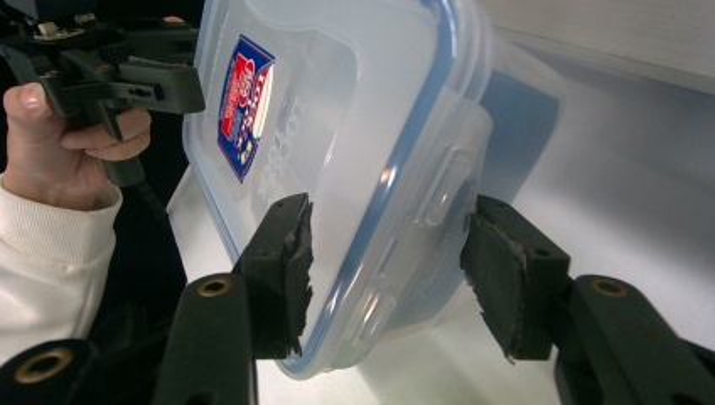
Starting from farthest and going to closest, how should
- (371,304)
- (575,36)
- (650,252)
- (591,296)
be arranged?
(575,36), (650,252), (371,304), (591,296)

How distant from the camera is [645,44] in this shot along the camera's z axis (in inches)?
4.91

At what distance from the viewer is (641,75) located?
4.93 inches

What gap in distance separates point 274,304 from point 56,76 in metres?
0.200

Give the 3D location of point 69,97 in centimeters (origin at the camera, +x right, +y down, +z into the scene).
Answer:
(-14.7, -5.4, 18.6)

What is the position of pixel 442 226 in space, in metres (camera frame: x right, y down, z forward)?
(0.021, 0.006, 0.091)

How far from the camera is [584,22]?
140 millimetres

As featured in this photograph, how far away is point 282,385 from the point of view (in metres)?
0.210

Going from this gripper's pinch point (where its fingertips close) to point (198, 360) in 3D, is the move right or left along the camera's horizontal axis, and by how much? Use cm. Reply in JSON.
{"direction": "left", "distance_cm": 3.0}

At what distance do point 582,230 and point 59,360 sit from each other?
14.3 centimetres

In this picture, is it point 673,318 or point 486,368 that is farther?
point 486,368

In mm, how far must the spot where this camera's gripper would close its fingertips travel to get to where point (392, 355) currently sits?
84

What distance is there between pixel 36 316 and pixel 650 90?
466 mm

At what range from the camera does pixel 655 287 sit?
0.361 ft

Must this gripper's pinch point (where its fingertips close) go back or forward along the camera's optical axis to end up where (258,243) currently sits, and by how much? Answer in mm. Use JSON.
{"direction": "back", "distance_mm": 37}

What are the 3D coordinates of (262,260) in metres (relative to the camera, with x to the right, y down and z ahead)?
(-0.018, 0.011, 0.069)

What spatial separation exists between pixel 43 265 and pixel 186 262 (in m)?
0.119

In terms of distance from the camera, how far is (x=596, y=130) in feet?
0.431

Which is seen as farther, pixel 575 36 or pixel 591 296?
pixel 575 36

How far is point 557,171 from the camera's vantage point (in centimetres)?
13.7

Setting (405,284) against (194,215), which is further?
(194,215)

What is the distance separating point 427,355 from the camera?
0.155 metres

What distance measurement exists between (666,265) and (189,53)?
279mm

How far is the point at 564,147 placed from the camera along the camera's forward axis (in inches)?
5.39

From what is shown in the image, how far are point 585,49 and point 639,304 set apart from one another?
4.51 inches

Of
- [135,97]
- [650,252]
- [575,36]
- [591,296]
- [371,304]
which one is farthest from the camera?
[135,97]

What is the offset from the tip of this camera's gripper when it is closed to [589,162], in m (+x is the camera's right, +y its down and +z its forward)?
(0.074, -0.021, 0.018)
